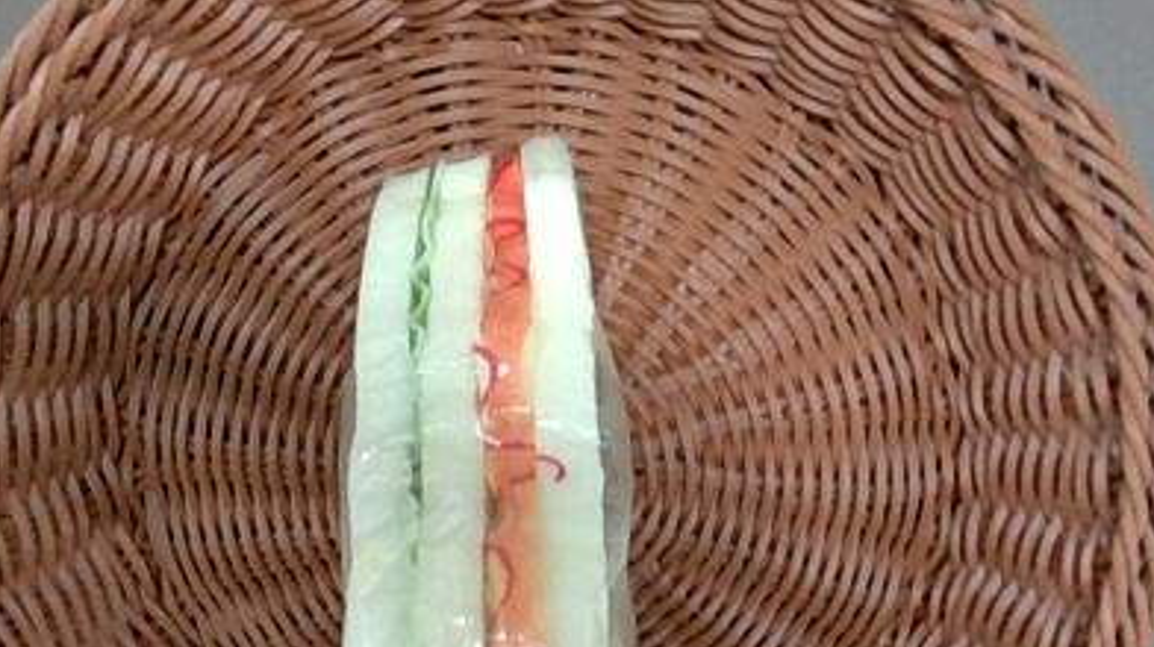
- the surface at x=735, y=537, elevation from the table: 0.7 inches
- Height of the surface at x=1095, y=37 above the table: 0.0 inches
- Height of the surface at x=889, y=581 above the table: 0.7 inches
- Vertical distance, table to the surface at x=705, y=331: 0.7 inches
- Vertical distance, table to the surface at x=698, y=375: 0.7 inches
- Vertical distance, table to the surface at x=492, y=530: 4.1 inches
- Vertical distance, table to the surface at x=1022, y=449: 1.3 inches
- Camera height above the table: 11.9 inches
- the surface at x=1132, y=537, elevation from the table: 2.5 inches
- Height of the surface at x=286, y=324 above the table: 0.6 inches
